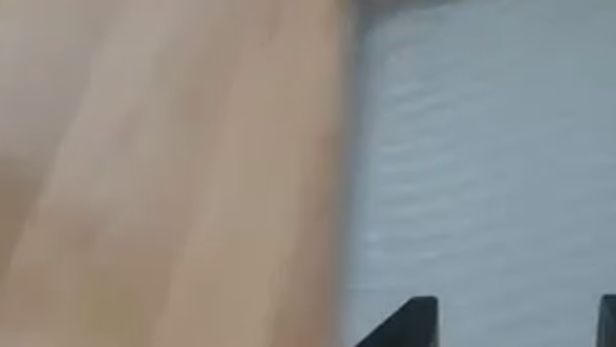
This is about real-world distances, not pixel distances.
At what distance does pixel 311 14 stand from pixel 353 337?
5.80 inches

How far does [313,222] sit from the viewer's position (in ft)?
0.808

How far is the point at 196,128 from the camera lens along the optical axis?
12.08 inches

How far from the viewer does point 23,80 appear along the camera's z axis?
40.7 centimetres

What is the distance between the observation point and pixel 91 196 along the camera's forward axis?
323 mm

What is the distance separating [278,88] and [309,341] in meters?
0.110

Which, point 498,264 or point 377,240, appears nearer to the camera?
point 498,264

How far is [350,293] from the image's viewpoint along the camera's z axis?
0.223 metres

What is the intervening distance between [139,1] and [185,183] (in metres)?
0.133

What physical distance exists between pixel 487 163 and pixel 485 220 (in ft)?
0.066

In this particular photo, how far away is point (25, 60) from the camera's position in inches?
16.38

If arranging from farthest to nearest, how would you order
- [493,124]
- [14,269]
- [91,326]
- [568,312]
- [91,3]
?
[91,3] → [14,269] → [91,326] → [493,124] → [568,312]

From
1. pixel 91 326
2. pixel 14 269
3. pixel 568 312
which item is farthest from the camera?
pixel 14 269

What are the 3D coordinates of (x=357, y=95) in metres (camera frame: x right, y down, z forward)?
(0.019, -0.028, 0.266)

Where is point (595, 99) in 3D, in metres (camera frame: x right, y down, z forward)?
(0.088, -0.023, 0.208)

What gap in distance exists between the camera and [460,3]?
10.27 inches

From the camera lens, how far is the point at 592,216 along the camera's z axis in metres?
0.190

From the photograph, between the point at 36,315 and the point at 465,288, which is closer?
the point at 465,288

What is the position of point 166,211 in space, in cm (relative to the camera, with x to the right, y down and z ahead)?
(-5.3, 1.5, 29.2)

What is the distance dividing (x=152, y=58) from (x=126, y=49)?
0.023m

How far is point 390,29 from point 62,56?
0.644 feet

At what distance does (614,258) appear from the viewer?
0.590 ft

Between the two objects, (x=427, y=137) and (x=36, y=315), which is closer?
(x=427, y=137)
